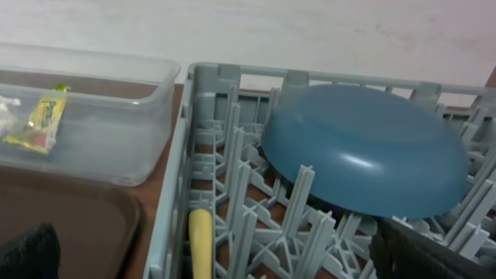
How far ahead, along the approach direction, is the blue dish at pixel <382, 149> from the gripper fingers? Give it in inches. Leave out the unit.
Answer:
7
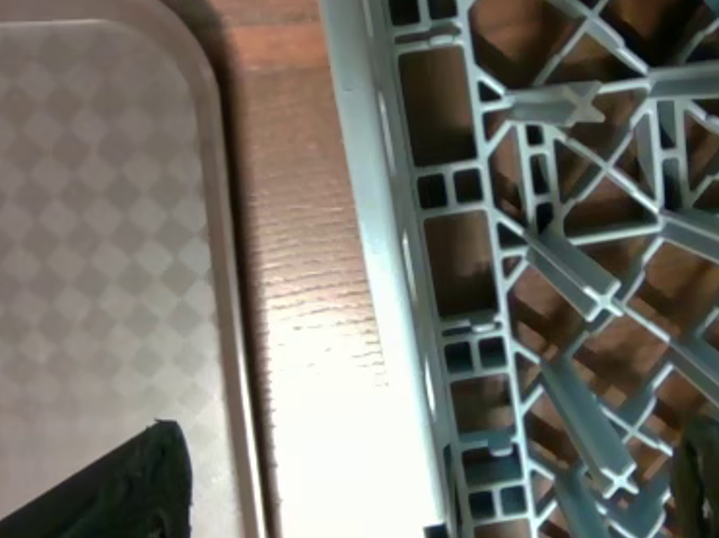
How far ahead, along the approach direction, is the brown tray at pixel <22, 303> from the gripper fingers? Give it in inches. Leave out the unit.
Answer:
6
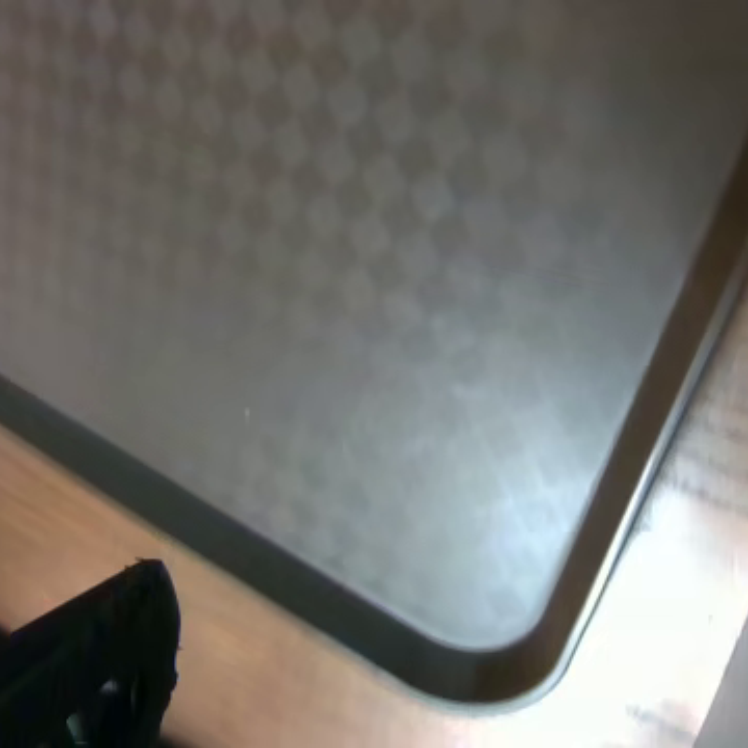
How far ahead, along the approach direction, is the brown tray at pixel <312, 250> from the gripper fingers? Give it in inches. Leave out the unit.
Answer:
6
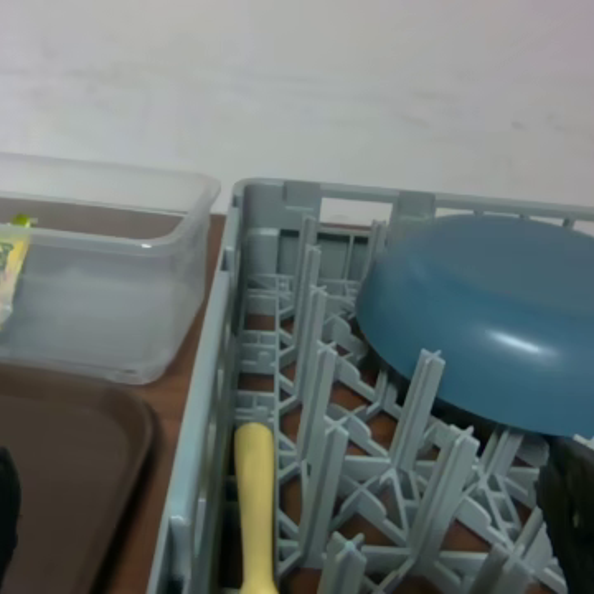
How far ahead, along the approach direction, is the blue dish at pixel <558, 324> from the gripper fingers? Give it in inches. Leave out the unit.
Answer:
7
